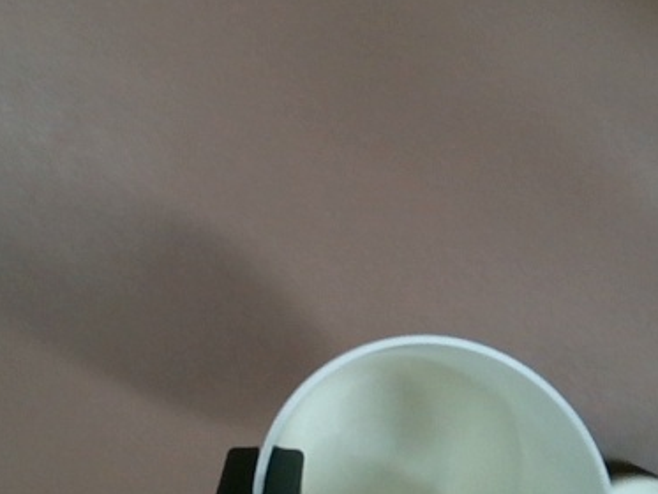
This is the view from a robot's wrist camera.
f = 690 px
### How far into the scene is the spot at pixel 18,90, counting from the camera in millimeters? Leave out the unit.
288

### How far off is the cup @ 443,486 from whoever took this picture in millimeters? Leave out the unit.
204

